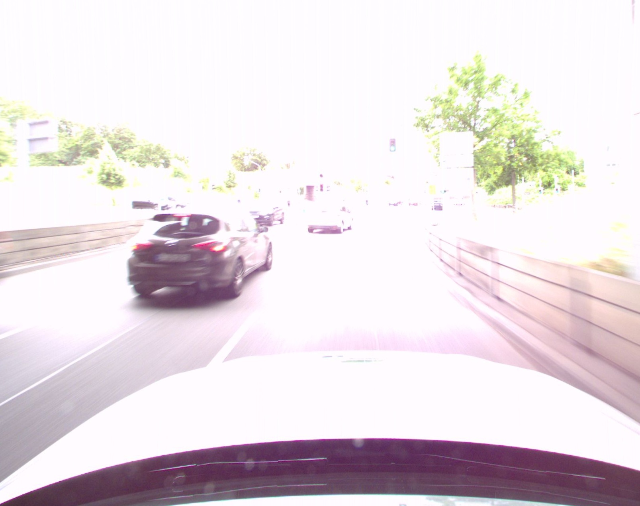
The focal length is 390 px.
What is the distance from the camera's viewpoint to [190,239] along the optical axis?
6044mm

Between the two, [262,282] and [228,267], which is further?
[262,282]

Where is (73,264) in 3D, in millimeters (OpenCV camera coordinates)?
(-6150, 229, 10281)

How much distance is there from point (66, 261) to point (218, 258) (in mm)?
6385

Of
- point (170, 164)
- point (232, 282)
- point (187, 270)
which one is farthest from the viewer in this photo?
point (170, 164)

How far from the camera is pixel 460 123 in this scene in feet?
83.1

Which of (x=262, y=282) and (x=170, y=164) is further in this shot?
(x=170, y=164)

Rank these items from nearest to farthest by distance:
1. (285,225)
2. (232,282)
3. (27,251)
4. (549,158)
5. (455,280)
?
1. (232,282)
2. (455,280)
3. (27,251)
4. (285,225)
5. (549,158)

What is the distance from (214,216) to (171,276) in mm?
1145

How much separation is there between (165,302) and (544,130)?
31938 mm

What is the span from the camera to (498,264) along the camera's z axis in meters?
5.68

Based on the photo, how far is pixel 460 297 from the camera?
254 inches

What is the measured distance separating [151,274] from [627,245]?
7.52m

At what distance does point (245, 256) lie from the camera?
7172 mm

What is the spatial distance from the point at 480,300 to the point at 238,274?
401 centimetres

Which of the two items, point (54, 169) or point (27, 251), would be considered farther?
point (54, 169)

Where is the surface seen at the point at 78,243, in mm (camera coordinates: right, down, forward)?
(-6765, -312, 11485)

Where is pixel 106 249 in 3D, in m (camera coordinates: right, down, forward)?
(-6.45, -0.18, 12.35)

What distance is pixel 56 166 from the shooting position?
245 feet

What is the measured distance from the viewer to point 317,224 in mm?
19315

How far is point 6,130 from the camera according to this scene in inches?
728

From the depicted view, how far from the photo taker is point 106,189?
59.4m

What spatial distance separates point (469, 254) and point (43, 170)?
71081 millimetres
